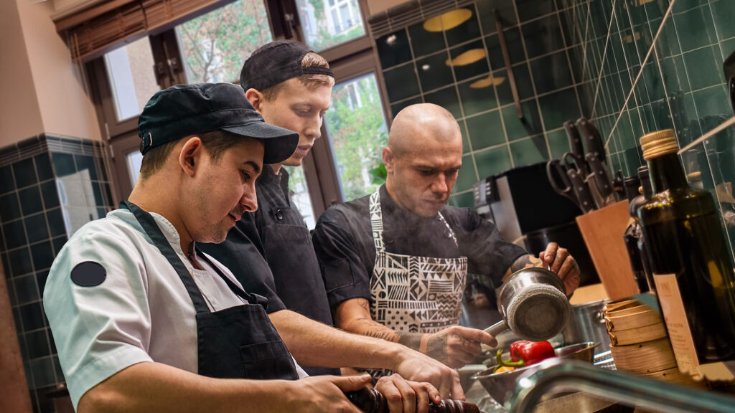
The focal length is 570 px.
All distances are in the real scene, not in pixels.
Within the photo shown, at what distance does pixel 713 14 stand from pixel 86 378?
0.60 m

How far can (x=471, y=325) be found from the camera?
713mm

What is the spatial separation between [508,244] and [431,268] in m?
0.12

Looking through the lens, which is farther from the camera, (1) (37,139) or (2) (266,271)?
(1) (37,139)

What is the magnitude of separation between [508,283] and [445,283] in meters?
0.08

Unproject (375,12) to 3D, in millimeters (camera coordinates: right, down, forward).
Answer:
(10, -270, 795)

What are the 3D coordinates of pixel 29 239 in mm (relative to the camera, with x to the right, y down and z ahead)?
(-803, 78, 1360)

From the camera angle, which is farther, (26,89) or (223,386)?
(26,89)

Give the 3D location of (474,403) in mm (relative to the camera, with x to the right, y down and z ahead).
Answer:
(126, 232, 674)

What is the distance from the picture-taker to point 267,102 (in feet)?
2.48

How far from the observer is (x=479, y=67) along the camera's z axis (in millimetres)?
794

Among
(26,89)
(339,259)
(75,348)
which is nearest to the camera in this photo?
(75,348)

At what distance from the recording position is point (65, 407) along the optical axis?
4.99 ft

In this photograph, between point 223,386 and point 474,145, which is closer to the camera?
point 223,386

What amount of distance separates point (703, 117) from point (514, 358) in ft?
1.16

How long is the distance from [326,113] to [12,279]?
44.2 inches

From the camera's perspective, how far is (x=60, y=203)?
3.62ft

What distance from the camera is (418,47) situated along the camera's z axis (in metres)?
0.80

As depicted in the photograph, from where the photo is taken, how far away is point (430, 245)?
74 centimetres

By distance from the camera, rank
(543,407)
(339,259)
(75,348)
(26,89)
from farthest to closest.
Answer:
(26,89)
(339,259)
(543,407)
(75,348)

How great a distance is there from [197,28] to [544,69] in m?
0.55

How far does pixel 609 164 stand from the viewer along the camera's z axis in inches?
47.2

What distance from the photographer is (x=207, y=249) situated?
0.66m
